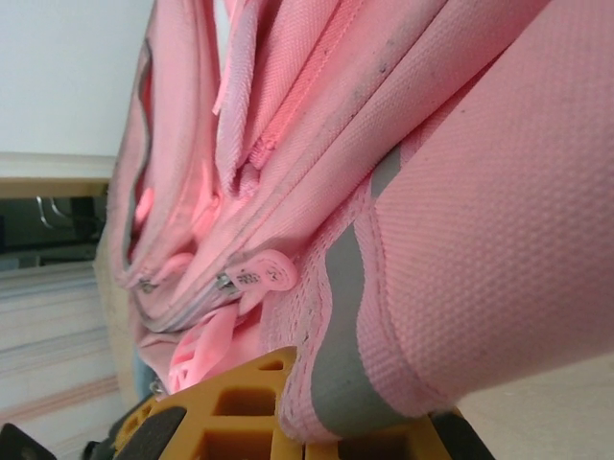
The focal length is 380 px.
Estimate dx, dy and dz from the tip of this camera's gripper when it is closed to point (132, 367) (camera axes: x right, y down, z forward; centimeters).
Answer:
(-29.0, 20.2, 53.8)

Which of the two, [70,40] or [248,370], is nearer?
[248,370]

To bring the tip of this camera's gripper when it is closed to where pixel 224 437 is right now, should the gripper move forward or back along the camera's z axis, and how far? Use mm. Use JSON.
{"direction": "back", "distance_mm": 34}

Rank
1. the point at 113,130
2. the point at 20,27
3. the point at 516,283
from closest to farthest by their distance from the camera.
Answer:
the point at 516,283, the point at 20,27, the point at 113,130

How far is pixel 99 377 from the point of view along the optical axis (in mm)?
745

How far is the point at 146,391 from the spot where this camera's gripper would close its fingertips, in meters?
0.483

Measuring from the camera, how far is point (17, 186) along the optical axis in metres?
0.616

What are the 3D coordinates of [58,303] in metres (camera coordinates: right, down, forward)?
(-0.506, 0.155, 0.768)

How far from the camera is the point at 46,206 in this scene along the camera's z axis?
2710mm

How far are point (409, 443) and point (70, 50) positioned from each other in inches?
21.27

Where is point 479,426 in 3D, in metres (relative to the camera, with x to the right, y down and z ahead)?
(0.086, 0.098, 0.184)

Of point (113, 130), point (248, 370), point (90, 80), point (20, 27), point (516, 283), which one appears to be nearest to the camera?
point (516, 283)

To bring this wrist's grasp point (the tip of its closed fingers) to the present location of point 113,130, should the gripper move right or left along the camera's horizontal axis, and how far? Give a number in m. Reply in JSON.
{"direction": "left", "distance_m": 0.301}

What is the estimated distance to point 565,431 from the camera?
0.511ft

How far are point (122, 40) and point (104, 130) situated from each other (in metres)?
0.174

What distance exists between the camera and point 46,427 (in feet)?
2.191

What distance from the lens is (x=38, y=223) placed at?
288.0cm

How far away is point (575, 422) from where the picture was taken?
153 millimetres

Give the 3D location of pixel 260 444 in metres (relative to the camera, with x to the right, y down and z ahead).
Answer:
(-0.007, 0.035, 0.060)

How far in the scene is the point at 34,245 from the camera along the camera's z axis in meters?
2.972

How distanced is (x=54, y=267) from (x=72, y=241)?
2745mm

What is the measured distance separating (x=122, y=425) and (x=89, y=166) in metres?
0.536

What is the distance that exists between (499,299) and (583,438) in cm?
15.6

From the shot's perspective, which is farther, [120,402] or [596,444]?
[120,402]

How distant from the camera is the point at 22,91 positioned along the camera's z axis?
0.466 metres

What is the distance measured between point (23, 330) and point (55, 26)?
0.579 metres

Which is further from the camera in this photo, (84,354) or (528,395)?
(84,354)
